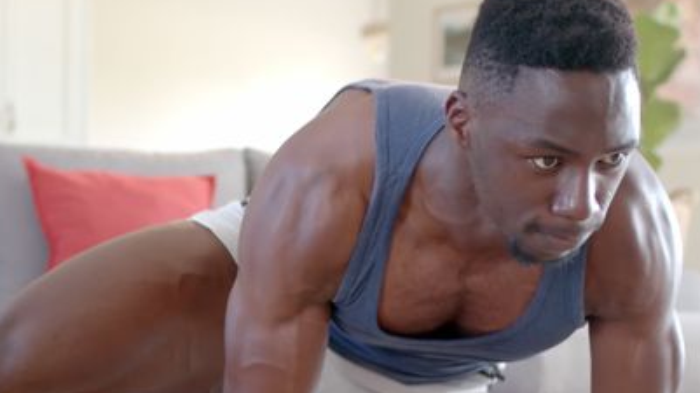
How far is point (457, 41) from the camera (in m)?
7.805
